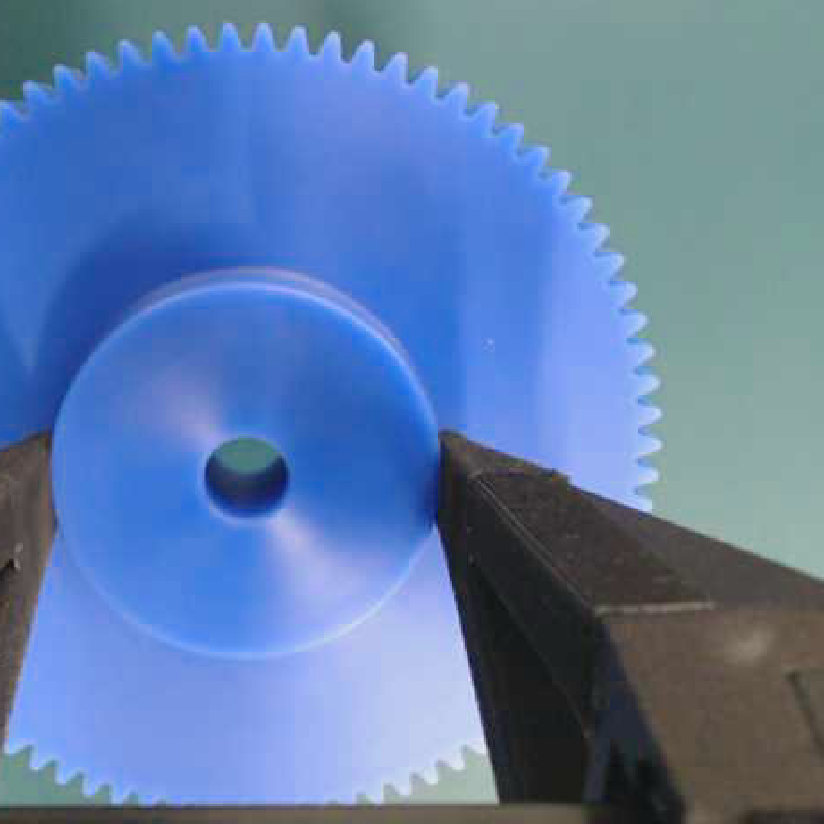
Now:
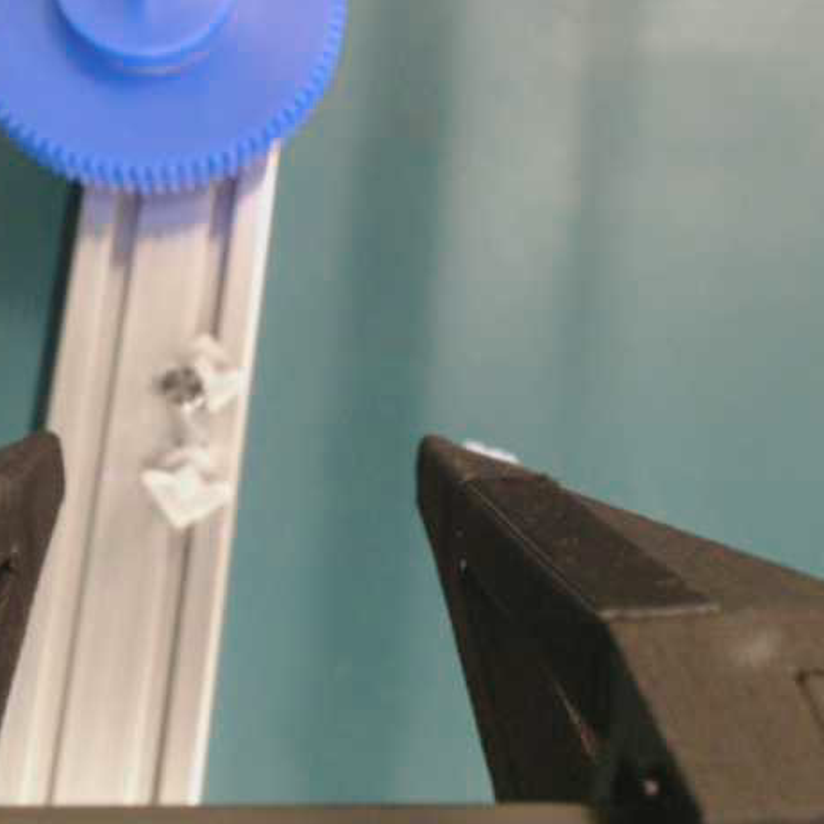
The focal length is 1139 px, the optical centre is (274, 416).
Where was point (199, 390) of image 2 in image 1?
out of view
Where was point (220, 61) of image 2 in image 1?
out of view
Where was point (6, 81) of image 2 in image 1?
out of view
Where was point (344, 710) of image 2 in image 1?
out of view
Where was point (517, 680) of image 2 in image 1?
on the gripper
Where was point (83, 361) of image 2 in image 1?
out of view
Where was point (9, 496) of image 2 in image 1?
on the gripper
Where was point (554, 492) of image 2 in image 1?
on the gripper
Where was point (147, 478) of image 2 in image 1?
out of view
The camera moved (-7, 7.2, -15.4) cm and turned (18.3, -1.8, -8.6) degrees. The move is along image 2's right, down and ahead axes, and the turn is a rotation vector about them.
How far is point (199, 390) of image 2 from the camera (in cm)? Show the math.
Match in image 1: out of view, so can't triangulate
Estimated depth ≈ 27.8 cm
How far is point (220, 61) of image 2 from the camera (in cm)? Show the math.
Match in image 1: out of view, so can't triangulate
Estimated depth ≈ 31.7 cm
